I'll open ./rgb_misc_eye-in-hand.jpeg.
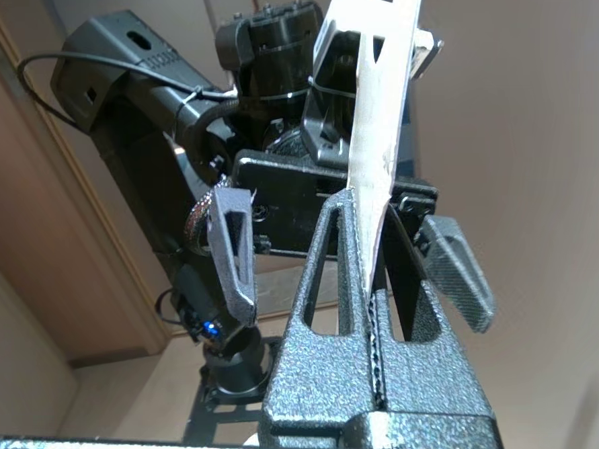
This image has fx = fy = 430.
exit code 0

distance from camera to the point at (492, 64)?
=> From the lens, the point at (492, 64) is about 24.1 inches away.
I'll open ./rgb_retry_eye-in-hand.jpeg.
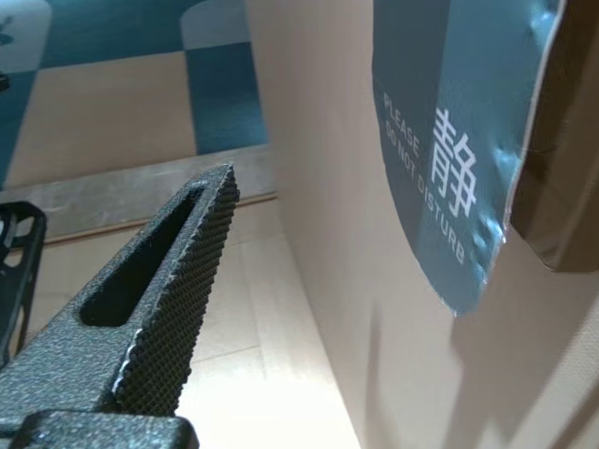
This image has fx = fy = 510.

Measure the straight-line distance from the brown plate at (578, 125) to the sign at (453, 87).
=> distance from the brown plate at (578, 125) to the sign at (453, 87) is roughly 2.1 inches
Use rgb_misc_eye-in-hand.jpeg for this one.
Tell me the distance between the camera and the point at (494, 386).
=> From the lens, the point at (494, 386) is about 36.8 inches away.
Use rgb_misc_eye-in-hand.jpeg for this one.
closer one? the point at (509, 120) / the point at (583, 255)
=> Between the point at (509, 120) and the point at (583, 255), the one closer to the camera is the point at (583, 255).
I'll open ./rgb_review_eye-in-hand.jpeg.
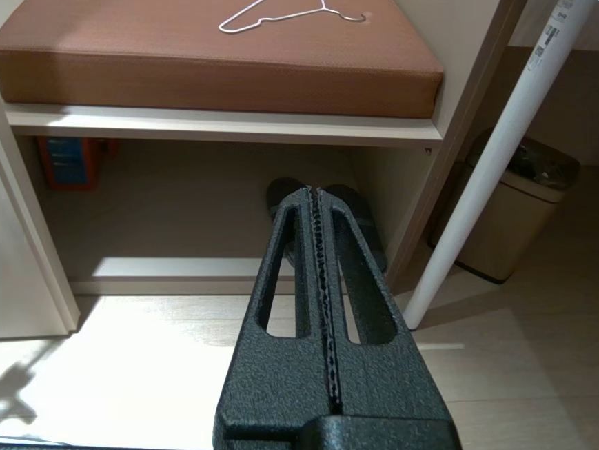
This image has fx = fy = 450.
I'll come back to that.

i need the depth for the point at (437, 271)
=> The z-distance from the camera to the point at (437, 271) is 32.9 inches.
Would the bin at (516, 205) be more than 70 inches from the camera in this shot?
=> no
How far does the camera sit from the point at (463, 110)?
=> The estimated depth of the point at (463, 110) from the camera is 27.6 inches.
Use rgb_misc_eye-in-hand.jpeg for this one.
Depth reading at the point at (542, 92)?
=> The distance from the camera to the point at (542, 92) is 19.9 inches.
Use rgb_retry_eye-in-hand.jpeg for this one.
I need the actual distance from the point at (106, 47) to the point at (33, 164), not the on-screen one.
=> The vector from the point at (106, 47) to the point at (33, 164) has a length of 28.4 inches.
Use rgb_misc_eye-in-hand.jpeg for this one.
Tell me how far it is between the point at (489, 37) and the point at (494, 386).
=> The point at (489, 37) and the point at (494, 386) sit about 28.6 inches from each other.
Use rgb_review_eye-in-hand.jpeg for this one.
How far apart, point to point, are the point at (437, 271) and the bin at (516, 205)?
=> A straight line from the point at (437, 271) to the bin at (516, 205) would be 10.8 inches long.
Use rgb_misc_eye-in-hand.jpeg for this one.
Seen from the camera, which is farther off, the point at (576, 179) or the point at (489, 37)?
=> Between the point at (576, 179) and the point at (489, 37), the greater distance from the camera belongs to the point at (489, 37).
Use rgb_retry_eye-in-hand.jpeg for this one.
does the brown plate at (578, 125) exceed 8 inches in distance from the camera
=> no
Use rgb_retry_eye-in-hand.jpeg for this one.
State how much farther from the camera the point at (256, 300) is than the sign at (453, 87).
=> From the camera, the point at (256, 300) is more distant than the sign at (453, 87) by 42.7 inches.
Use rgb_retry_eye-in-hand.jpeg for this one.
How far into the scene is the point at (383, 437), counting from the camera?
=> The image puts the point at (383, 437) at a depth of 27.9 inches.
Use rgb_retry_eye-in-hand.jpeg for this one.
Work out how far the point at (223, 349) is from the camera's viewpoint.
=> By my estimate, the point at (223, 349) is 44.5 inches from the camera.
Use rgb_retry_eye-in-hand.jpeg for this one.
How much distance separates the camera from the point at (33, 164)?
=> Relative to the camera, the point at (33, 164) sits at a depth of 65.3 inches.
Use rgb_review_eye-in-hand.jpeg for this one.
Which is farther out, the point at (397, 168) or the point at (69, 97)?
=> Of the point at (397, 168) and the point at (69, 97), the more remote from the camera is the point at (397, 168).
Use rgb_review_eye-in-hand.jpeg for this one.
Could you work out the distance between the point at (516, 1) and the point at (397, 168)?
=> In the real scene, the point at (516, 1) and the point at (397, 168) are separated by 15.0 inches, point to point.
